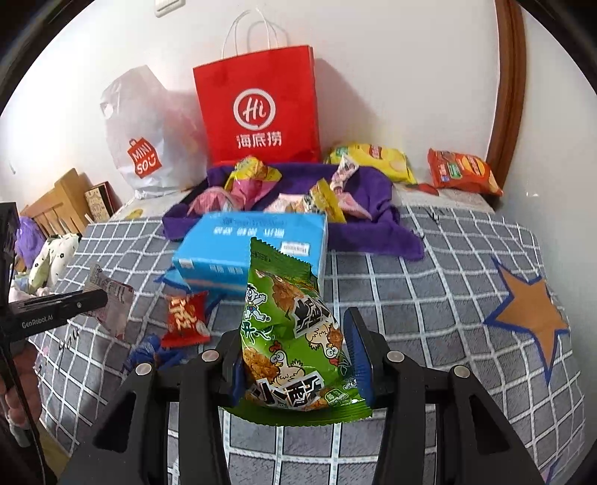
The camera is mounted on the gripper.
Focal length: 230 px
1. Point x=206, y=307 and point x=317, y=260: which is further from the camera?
Point x=206, y=307
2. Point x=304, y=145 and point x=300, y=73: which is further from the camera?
Point x=304, y=145
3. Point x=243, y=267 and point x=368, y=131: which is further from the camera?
Point x=368, y=131
